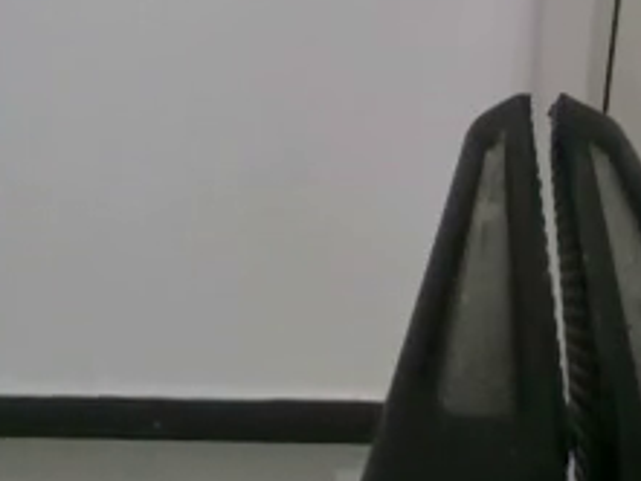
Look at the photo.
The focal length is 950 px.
Tell me how far into the scene pixel [230, 412] sits, measured from the camera.
[A] 125 centimetres
[B] 86 centimetres
B
please estimate depth for pixel [604, 47]
[A] 11 centimetres
[B] 19 centimetres
[C] 32 centimetres
C
How far do you reckon pixel [213, 123] is from pixel [221, 157]?
[A] 2 centimetres
[B] 3 centimetres
[C] 6 centimetres
[D] 11 centimetres
B
